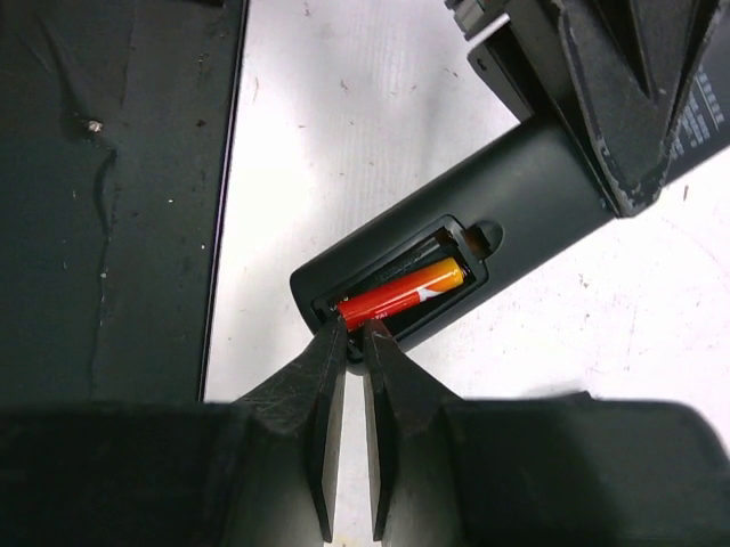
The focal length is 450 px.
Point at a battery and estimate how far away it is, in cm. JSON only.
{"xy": [400, 294], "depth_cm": 14.6}
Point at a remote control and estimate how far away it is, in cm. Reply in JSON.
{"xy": [536, 182], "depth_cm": 14.7}
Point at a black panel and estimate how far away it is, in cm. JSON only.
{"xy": [698, 115], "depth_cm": 14.6}
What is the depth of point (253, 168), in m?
0.288
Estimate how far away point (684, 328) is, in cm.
35.9
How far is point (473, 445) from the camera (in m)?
0.032
